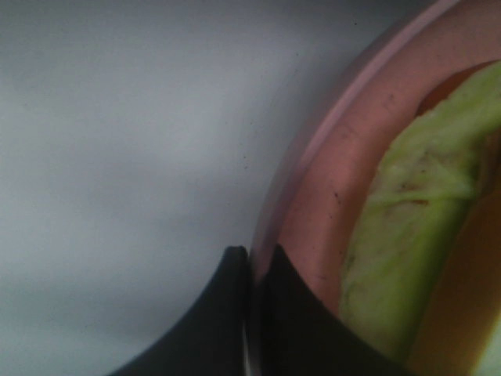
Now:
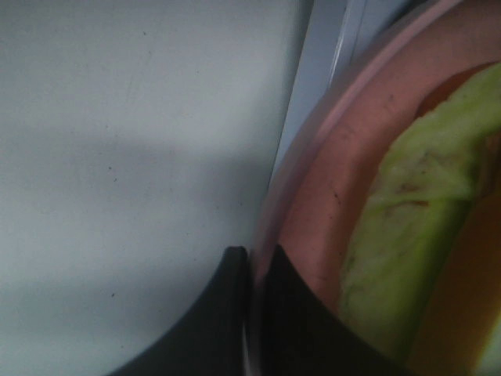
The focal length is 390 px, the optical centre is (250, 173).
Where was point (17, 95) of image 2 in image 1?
[198, 78]
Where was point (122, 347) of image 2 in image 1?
hidden
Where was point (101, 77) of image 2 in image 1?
[260, 75]
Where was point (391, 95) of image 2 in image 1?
moved
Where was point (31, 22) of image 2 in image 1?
[223, 22]
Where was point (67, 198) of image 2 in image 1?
[211, 169]
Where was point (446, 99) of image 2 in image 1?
moved
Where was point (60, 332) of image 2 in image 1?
[176, 281]
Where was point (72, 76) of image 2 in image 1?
[240, 70]
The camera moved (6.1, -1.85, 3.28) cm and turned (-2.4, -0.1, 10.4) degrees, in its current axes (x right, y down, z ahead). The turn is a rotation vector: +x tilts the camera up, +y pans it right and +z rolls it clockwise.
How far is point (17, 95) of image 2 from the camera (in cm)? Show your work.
Match in image 1: (198, 78)
Lens distortion: small
Without the rotation = (198, 78) rotated by (2.4, 0.1, -10.4) degrees = (180, 72)
Disparity in x = 180 - 17 = 163 px
Pixels from centre = 180 - 250 = -70 px
Depth = (focal length * move right - pixels from centre * move ahead) / disparity = (390 * 6.1 - (-70) * 3.28) / 163 = (2379 - (-229.6)) / 163 = 2608.6 / 163 = 16.0 cm
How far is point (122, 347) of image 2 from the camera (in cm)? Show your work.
Match in image 1: hidden, so can't triangulate
Depth ~ 20.4 cm
